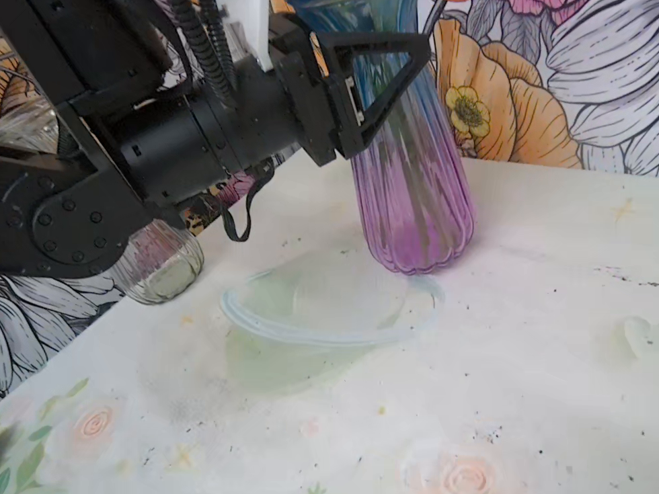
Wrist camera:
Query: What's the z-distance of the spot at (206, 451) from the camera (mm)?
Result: 379
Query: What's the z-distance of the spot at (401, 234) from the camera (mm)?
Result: 393
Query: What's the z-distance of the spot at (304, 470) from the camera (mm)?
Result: 321
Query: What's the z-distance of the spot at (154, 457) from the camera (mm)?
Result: 400
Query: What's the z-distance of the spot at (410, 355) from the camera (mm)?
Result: 357
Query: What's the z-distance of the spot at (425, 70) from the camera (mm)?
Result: 369
